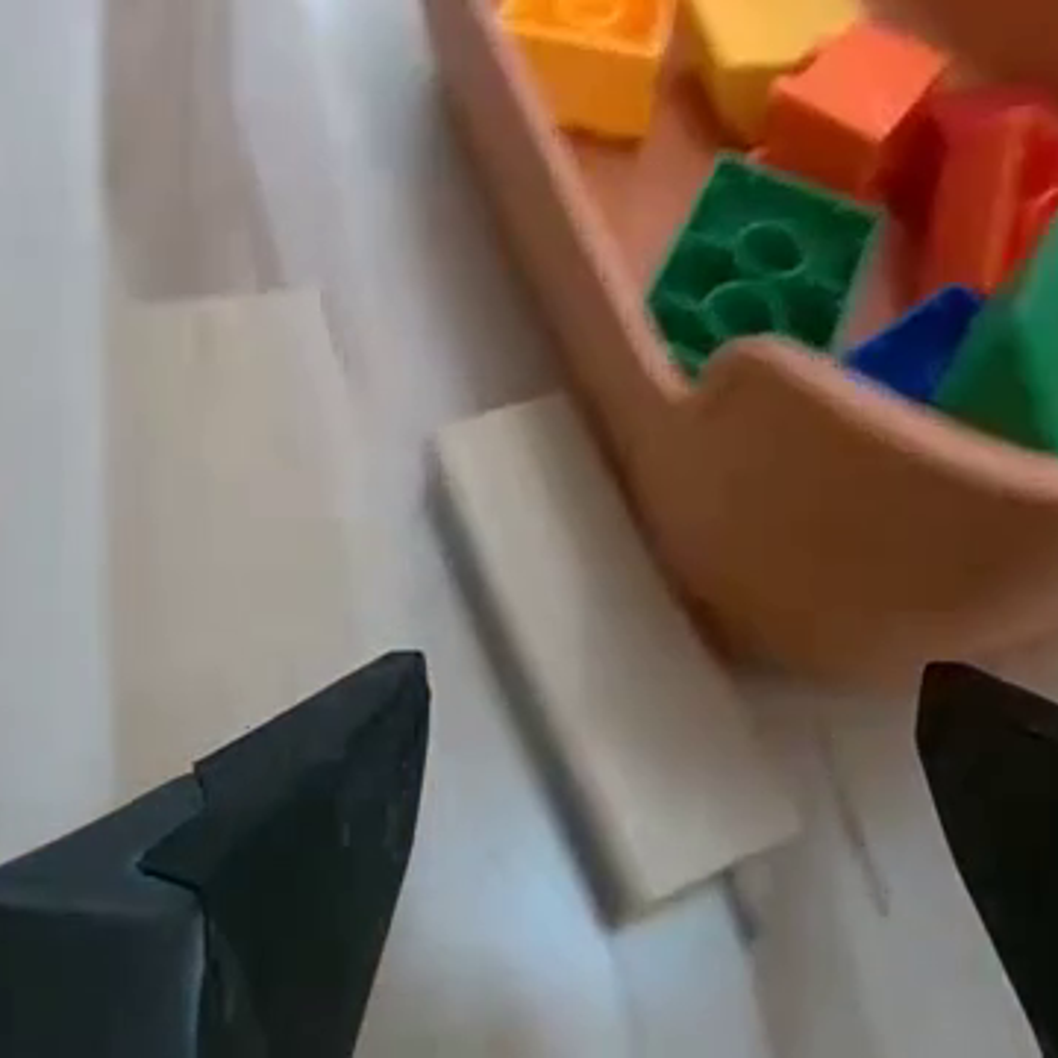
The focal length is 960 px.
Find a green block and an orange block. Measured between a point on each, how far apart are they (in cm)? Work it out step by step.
Green block: at (771, 248), depth ≈ 16.5 cm
Orange block: at (844, 104), depth ≈ 16.7 cm
Offset in the image plane ≈ 2.9 cm
Depth offset = 16.7 - 16.5 = 0.2 cm
Straight-line distance = √(offset in the image plane² + depth offset²) = √(2.9² + 0.2²) = 2.9 cm
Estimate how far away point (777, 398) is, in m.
0.087
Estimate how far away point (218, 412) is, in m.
0.161
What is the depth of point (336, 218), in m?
0.187
